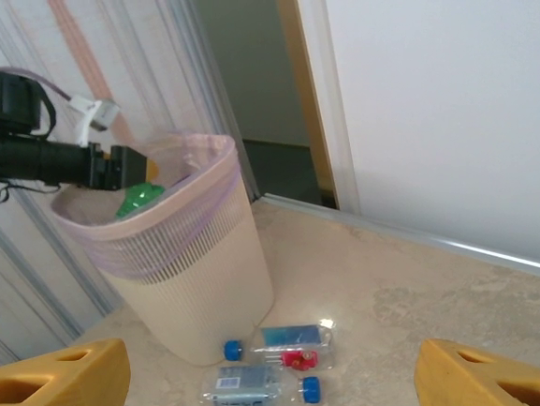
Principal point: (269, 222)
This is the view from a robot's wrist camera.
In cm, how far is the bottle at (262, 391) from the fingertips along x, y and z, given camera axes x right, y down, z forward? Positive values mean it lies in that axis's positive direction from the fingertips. (-0.9, 18.3, 37.9)
